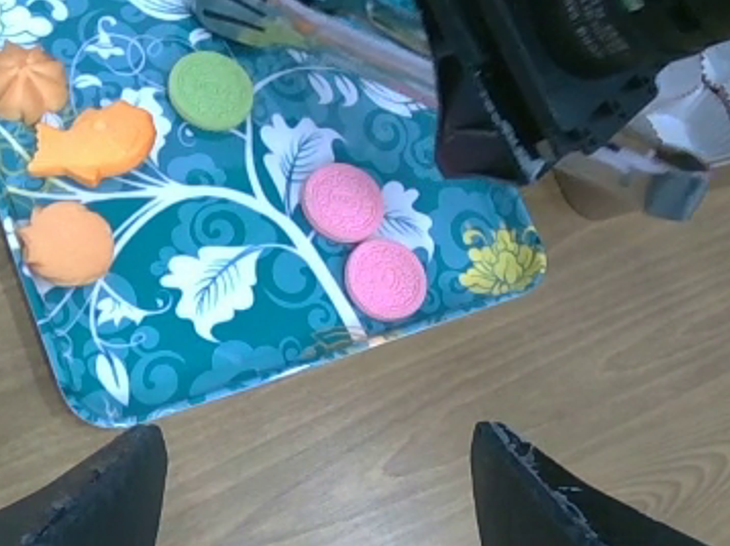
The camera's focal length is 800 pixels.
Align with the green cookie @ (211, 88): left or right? Left.
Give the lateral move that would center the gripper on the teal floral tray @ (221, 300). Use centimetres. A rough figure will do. Left 5 centimetres.
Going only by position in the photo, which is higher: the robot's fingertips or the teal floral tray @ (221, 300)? The teal floral tray @ (221, 300).
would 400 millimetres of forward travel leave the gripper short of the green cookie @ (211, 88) No.
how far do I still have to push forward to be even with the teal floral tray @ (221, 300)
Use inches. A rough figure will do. 7 inches.
